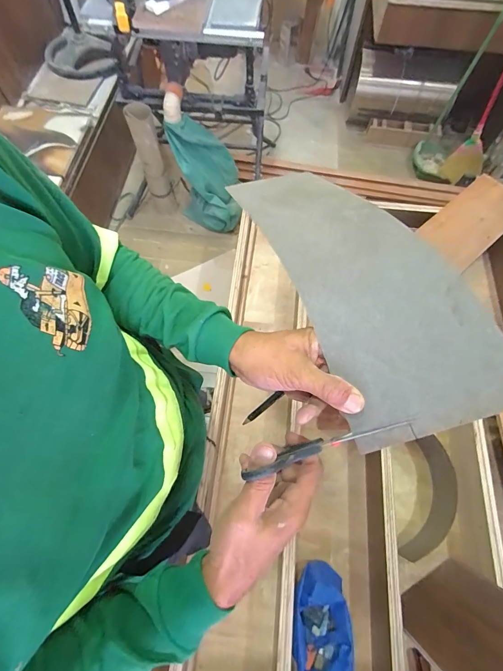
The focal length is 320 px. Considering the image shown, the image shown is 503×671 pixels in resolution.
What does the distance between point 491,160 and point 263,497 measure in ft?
7.15

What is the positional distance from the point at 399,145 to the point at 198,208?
1.31 metres

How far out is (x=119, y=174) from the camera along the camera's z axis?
1.85m

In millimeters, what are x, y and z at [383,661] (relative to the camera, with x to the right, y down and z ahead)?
(357, 880, 845)

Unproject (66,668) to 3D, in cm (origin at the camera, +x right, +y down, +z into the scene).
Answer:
(-15.7, 28.3, 26.6)

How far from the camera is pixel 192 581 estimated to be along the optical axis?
0.29 m

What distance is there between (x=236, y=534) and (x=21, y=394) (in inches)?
7.92

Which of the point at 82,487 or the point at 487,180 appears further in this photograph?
the point at 487,180

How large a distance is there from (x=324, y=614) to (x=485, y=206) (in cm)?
163.0

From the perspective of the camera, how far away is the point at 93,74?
5.491ft

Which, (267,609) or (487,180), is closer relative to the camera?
(267,609)

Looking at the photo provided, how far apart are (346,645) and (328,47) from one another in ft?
10.05

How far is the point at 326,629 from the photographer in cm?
89.2

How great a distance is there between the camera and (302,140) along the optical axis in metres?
2.16

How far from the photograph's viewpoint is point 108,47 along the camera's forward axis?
170.8 centimetres

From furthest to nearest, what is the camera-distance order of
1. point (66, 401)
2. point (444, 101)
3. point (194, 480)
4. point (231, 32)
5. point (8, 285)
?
point (444, 101) → point (231, 32) → point (194, 480) → point (66, 401) → point (8, 285)

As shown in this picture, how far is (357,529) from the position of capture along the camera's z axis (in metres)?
1.02

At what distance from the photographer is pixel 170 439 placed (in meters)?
0.35

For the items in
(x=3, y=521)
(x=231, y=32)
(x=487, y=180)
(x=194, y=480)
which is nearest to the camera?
(x=3, y=521)

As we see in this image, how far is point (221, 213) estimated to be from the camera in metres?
1.68

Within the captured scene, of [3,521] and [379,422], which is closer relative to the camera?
[3,521]

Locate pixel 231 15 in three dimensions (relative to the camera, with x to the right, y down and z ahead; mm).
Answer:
(-70, -1097, 1117)

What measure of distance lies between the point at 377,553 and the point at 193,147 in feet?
5.55
